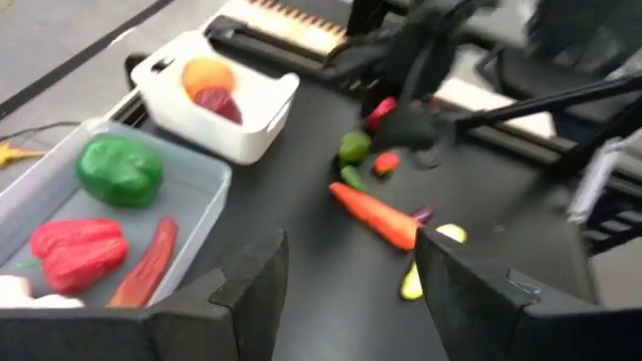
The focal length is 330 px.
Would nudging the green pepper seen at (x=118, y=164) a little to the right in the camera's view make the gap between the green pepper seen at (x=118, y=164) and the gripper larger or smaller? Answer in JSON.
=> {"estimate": "smaller"}
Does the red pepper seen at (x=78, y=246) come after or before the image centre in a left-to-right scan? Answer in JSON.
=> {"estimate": "before"}
